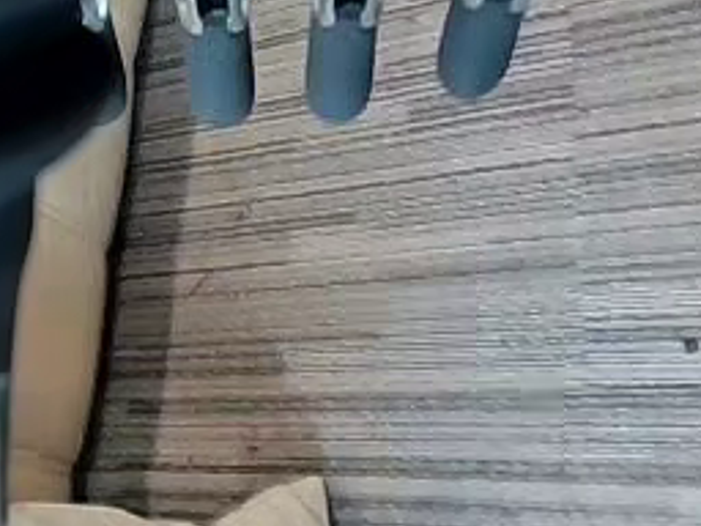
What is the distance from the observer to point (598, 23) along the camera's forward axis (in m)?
0.696

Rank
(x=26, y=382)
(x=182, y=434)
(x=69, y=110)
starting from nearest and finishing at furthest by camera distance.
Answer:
(x=69, y=110) → (x=26, y=382) → (x=182, y=434)

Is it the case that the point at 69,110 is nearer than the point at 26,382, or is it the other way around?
the point at 69,110

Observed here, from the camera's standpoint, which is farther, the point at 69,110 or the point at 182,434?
the point at 182,434

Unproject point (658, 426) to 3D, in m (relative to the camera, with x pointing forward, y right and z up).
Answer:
(0.611, 0.194, -0.106)

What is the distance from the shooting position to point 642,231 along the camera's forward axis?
0.646 meters

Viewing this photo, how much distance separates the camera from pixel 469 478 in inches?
24.86

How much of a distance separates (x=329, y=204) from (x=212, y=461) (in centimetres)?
23.2

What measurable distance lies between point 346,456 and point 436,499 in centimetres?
7.1

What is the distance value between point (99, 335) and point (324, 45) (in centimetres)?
62.2

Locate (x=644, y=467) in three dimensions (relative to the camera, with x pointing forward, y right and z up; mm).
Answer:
(606, 184, -132)

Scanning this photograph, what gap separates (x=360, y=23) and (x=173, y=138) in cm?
64.3

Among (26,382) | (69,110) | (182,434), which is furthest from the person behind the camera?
(182,434)

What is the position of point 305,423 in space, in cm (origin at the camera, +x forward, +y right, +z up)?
(67.6, -3.5, -12.5)

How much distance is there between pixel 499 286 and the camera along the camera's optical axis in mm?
664

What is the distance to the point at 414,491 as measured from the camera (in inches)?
25.12

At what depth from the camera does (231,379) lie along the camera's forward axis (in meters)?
0.706

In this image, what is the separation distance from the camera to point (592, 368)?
0.630 meters

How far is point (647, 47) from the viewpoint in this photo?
0.679 metres

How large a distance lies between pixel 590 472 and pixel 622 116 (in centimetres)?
25.1

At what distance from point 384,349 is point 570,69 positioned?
24.8 cm

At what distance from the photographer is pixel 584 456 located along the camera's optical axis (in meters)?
0.617
